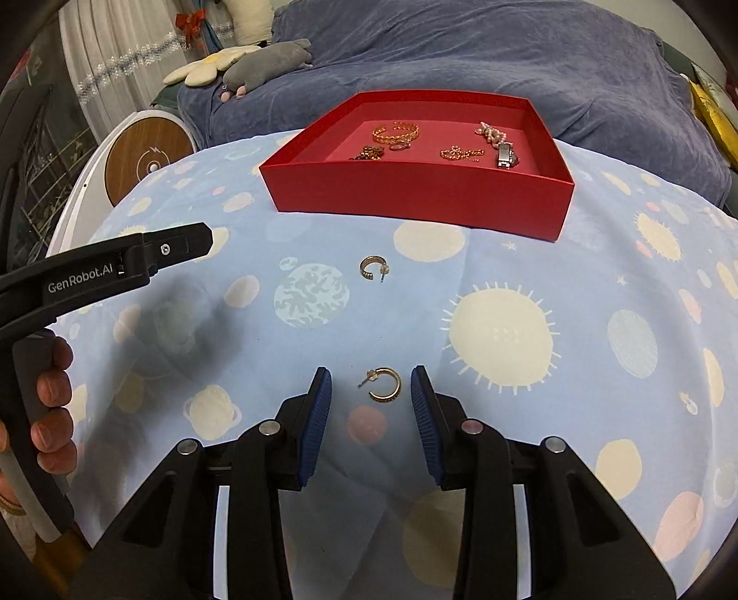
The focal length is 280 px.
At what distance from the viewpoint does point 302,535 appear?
0.305 feet

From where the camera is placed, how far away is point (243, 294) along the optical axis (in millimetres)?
188

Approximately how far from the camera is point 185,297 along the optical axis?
0.649 feet

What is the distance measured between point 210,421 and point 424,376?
0.121 metres

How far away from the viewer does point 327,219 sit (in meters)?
0.224

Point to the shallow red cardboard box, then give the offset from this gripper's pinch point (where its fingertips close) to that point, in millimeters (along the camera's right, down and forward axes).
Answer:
(415,194), offset (31, -110, 58)

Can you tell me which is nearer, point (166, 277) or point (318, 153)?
point (166, 277)

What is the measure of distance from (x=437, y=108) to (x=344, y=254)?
11.05 inches

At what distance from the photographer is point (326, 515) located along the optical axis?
0.325 ft

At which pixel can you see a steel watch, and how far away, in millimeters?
(506, 155), 223 millimeters

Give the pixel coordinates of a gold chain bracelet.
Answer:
[395, 132]

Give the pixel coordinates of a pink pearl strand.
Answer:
[491, 134]

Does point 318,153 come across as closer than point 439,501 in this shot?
No

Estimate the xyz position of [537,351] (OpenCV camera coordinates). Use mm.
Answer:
(90, 28, 131)

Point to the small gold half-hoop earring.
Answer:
[385, 386]

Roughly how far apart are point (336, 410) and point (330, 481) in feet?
0.117

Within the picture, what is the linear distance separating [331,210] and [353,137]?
175 mm

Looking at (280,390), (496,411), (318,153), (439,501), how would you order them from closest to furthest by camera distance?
(439,501) → (496,411) → (280,390) → (318,153)

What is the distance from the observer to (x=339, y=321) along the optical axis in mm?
163

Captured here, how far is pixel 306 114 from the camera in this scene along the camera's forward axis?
2.571ft

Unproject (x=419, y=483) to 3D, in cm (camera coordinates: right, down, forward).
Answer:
(2.2, 8.0, 10.4)

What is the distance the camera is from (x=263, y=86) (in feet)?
2.777

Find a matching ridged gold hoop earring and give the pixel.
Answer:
[374, 269]
